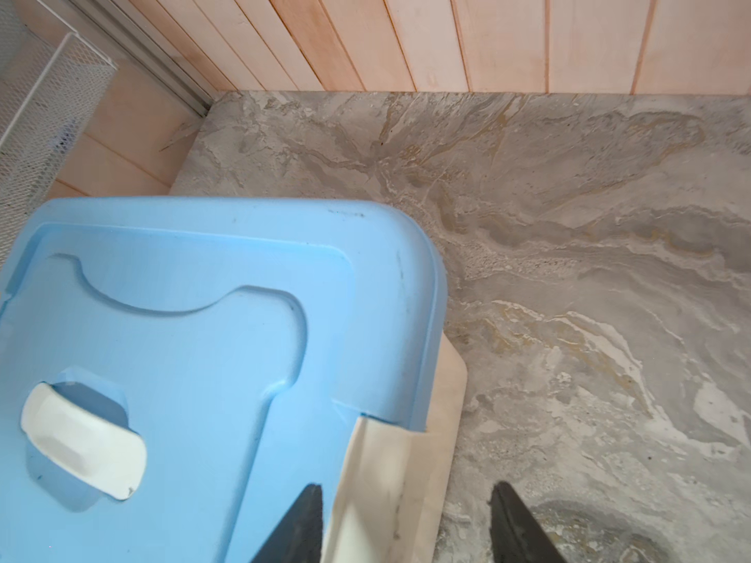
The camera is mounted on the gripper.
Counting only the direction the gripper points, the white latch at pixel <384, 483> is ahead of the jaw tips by 11 millimeters.
